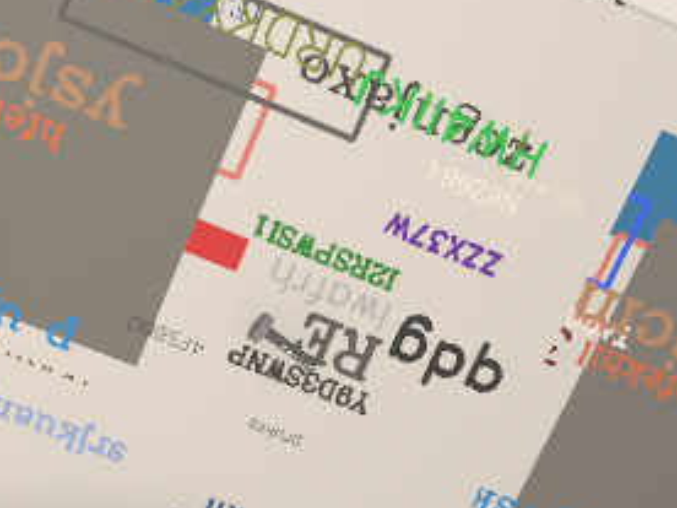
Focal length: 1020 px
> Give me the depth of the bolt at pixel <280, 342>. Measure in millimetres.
Close to 384 mm.
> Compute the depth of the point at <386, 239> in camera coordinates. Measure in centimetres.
39.2 cm or so.
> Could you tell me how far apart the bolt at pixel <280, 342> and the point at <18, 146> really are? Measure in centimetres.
Just about 12.1 cm.
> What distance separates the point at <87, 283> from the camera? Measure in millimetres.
Roughly 375 mm.
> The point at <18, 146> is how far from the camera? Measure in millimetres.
Roughly 361 mm from the viewpoint.
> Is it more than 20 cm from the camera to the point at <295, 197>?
Yes
